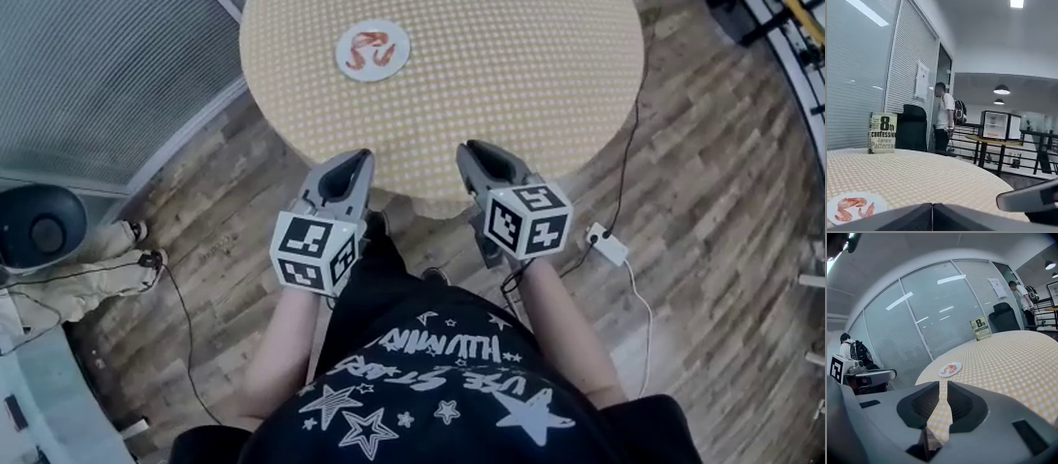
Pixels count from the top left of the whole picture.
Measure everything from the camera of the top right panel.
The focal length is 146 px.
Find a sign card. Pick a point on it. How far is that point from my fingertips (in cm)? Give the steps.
Where the fingertips would meet: pixel (936, 200), depth ≈ 11.0 cm
Sign card: pixel (881, 132), depth ≈ 87.1 cm
Ahead = object depth - fingertip depth = 87.1 - 11.0 = 76.1 cm
Right of the fingertips ≈ -27.9 cm
Down from the fingertips ≈ -5.9 cm
Straight-line distance = √(ahead² + right² + down²) = √(76.1² + (-27.9)² + (-5.9)²) = 81.3 cm
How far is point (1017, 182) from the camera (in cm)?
229.0
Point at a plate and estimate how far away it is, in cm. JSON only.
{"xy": [856, 209], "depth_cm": 32.3}
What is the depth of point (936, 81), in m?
2.541
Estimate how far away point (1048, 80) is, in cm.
238.4
